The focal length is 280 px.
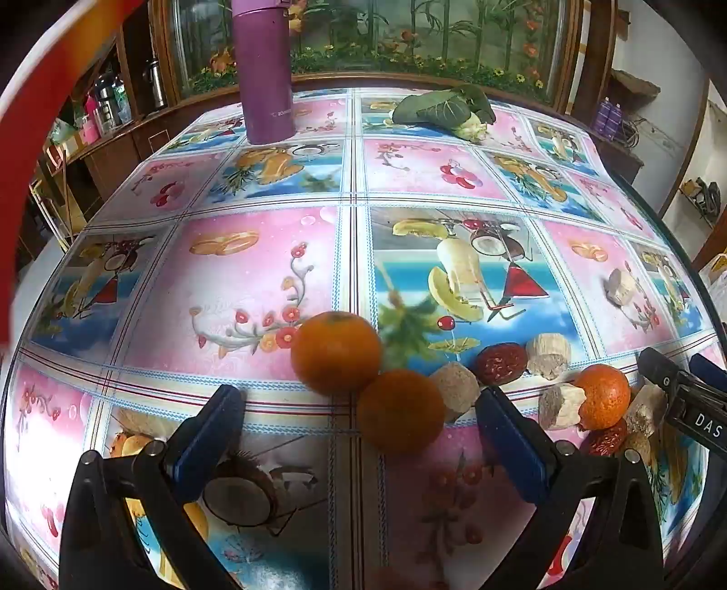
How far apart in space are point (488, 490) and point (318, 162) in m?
0.268

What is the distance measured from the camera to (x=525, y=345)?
0.372 feet

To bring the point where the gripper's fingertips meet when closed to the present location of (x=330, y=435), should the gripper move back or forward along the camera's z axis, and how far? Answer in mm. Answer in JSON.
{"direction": "back", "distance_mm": 31}

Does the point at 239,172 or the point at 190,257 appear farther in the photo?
the point at 239,172

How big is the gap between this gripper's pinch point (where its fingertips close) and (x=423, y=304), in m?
0.049

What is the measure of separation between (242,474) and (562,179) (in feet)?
1.334

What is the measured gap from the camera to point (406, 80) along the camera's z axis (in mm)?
794

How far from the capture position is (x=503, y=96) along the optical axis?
0.788m

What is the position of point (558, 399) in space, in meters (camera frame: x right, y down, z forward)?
(0.082, 0.038, 0.090)

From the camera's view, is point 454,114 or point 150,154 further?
point 150,154

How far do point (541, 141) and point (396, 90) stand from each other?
0.248 meters

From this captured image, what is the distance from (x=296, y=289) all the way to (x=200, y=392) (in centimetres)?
7.1

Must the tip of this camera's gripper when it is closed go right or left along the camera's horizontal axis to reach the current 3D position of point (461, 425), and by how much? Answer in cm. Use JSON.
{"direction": "right", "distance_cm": 4.1}

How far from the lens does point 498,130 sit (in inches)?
12.60

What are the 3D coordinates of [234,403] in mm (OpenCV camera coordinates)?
(-49, 38, 97)

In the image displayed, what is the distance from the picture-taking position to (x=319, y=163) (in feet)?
0.750

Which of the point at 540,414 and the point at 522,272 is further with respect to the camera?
the point at 522,272

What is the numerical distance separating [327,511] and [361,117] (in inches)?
16.10

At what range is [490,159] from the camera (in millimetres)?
258

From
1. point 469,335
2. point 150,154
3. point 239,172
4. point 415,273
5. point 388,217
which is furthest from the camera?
point 150,154

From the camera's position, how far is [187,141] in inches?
11.51

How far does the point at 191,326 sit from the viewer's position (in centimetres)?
12.7

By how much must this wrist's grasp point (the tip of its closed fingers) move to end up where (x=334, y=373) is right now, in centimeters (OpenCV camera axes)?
(-0.9, -1.2, -3.7)

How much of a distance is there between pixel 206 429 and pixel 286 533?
4.9 centimetres

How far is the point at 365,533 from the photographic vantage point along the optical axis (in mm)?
76

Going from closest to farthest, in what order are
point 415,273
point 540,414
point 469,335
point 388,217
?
1. point 540,414
2. point 469,335
3. point 415,273
4. point 388,217

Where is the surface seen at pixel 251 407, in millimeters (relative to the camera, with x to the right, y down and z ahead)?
(-45, 42, 105)
